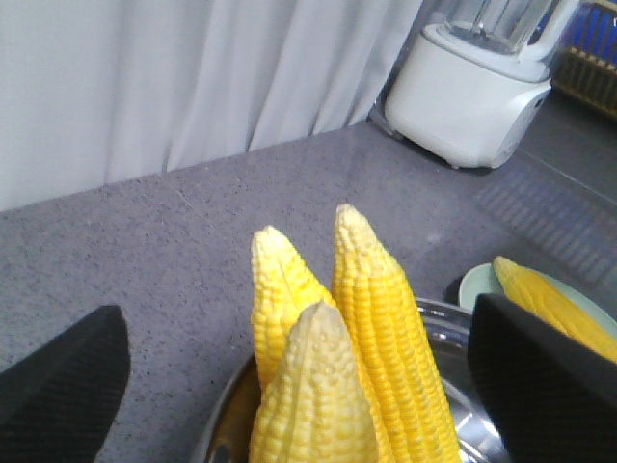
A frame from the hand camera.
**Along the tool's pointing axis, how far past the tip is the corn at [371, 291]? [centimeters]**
9.5 centimetres in the pointing direction.

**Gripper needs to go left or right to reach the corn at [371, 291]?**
Should be right.

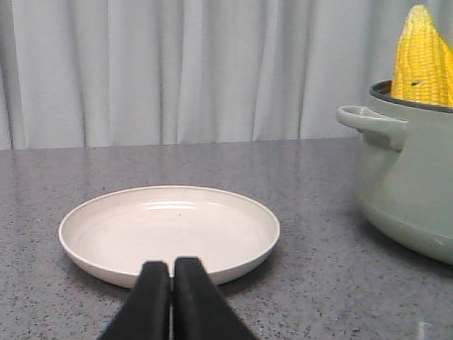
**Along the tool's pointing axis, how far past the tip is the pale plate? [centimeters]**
31.7 centimetres in the pointing direction.

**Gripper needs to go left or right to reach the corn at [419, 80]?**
Should be right.

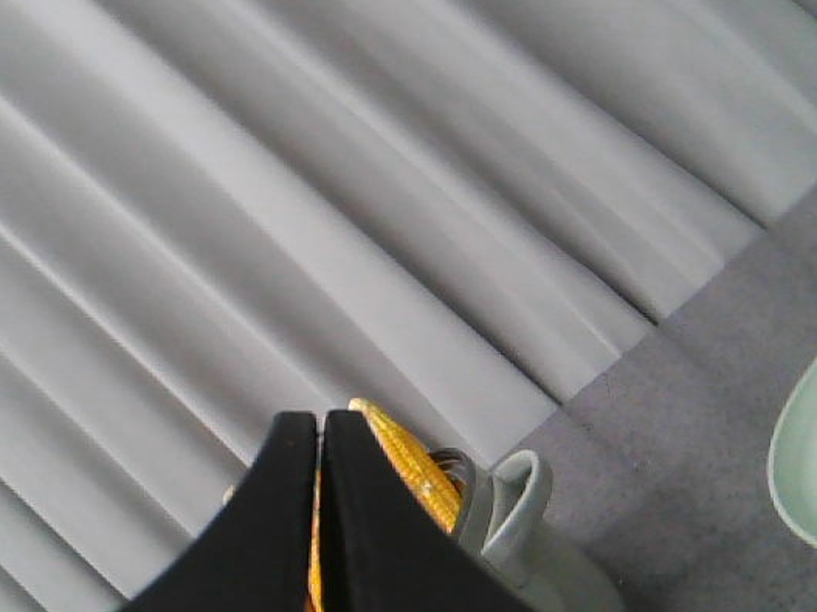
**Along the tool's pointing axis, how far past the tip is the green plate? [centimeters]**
23.9 centimetres in the pointing direction.

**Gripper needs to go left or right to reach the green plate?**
Should be right.

